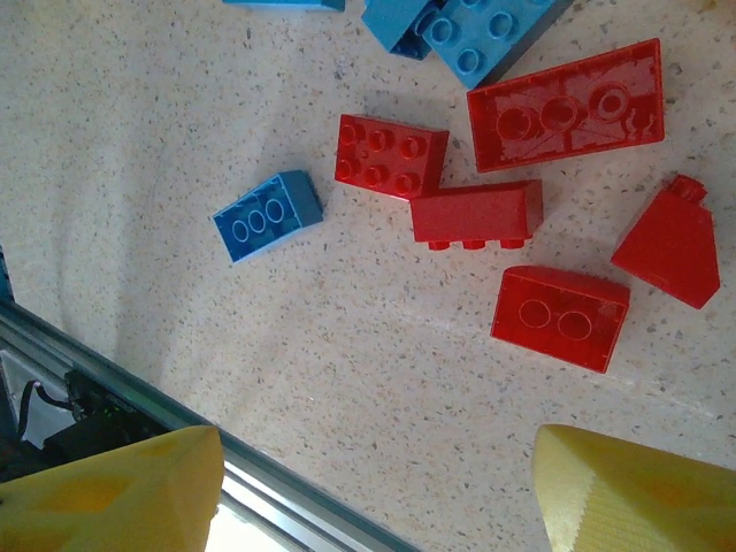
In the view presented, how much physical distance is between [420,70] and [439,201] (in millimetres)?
67

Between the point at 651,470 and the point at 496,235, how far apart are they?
11.6cm

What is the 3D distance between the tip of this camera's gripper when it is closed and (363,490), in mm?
242

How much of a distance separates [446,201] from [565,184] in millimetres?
51

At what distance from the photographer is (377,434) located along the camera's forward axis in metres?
0.285

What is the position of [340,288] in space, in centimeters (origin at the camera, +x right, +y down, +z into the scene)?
(-1.7, 0.4, 26.6)

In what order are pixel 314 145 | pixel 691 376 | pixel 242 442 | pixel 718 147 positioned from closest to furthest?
pixel 718 147 → pixel 691 376 → pixel 314 145 → pixel 242 442

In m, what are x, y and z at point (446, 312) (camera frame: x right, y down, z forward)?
(0.040, 0.016, 0.234)

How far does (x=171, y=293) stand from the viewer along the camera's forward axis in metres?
0.359

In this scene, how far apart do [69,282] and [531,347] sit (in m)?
0.454

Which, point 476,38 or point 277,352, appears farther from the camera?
point 277,352

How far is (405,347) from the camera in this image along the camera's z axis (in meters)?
0.254

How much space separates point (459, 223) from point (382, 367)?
116 mm

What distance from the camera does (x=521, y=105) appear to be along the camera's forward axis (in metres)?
0.168

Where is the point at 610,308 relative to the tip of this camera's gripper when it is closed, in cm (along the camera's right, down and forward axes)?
(9.1, -2.4, 7.8)

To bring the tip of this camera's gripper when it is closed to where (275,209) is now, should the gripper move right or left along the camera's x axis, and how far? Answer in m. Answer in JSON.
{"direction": "left", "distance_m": 0.054}

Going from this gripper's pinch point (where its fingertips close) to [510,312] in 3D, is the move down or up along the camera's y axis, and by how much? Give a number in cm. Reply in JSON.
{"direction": "up", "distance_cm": 2.1}

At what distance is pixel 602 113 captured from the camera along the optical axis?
0.506 ft

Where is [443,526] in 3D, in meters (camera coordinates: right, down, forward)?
(0.046, 0.153, 0.279)

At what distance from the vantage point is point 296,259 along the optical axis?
0.278m

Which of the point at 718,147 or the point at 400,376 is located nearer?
the point at 718,147

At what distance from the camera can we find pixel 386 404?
0.899 ft

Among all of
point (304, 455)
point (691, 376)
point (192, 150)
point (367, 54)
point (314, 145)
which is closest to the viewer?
point (691, 376)

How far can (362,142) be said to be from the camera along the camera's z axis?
20.8cm

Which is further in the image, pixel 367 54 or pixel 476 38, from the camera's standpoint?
pixel 367 54

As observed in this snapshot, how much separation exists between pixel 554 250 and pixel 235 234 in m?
0.176

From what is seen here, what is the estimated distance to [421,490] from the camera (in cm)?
28.0
